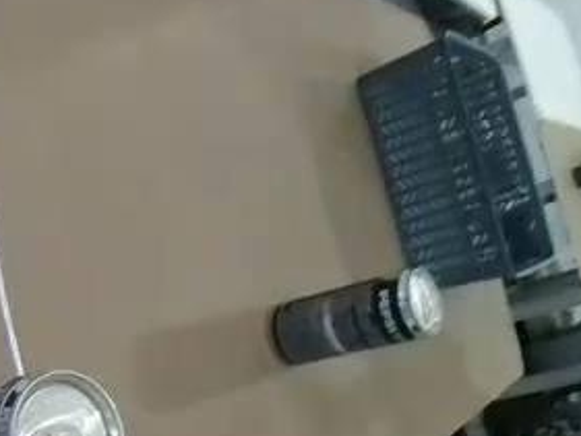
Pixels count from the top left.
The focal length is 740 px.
Q1. How far into the scene is pixel <13, 11>, counting from the camera in centimetres?
A1. 49.3

Q2. Not the pixel distance, the real one: how far is pixel <176, 364> from pixel <98, 122> in centimetres?
A2. 18.5

Q3. Camera-to-pixel <457, 129> range in centimetres?
A3. 84.6

